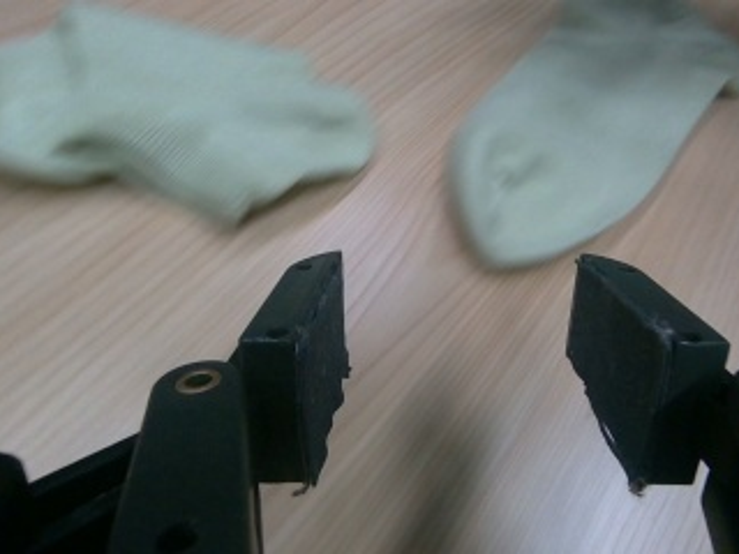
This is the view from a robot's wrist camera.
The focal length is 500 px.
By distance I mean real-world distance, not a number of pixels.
### What is the distance between point (292,395) and point (294,497), measured point to point? Roughly is fine.
6 centimeters.

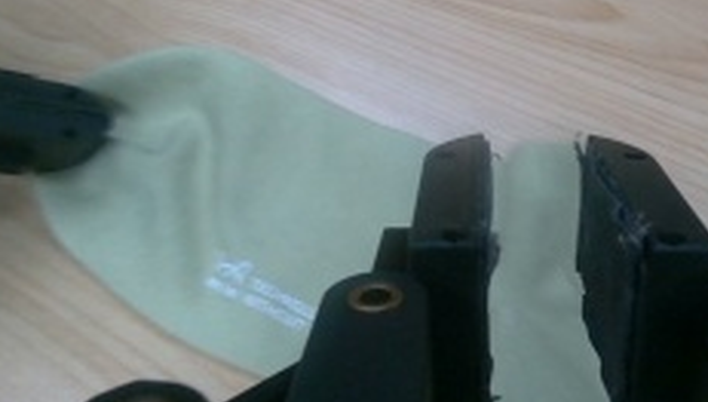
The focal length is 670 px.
### What is the distance between point (531,360) and point (145,326), measured point to point? Roughly is fine.
10 centimeters.

